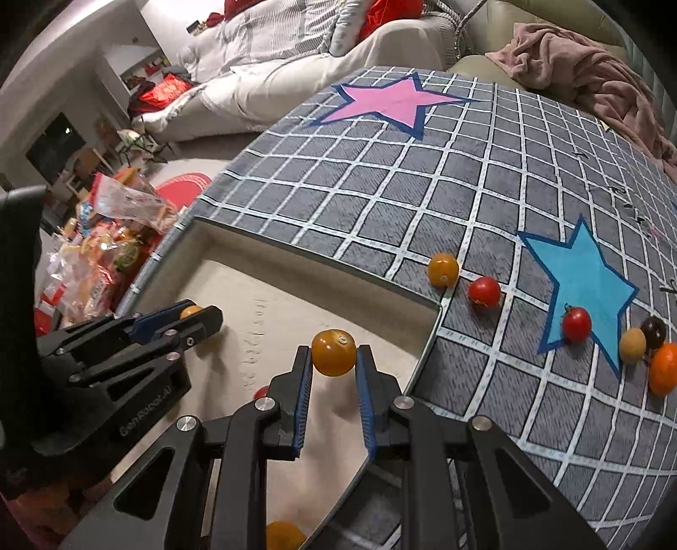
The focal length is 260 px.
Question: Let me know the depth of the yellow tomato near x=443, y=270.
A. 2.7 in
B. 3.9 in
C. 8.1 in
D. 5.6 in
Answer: D.

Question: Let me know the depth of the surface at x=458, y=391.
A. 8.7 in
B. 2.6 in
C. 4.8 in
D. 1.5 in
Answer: C.

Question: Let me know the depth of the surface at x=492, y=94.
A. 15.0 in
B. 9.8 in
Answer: B.

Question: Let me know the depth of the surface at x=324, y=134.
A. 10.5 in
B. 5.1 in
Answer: A.

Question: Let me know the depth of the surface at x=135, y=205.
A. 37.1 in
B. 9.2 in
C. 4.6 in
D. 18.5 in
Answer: D.

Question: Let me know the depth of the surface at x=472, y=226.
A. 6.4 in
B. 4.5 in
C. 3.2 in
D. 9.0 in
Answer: A.

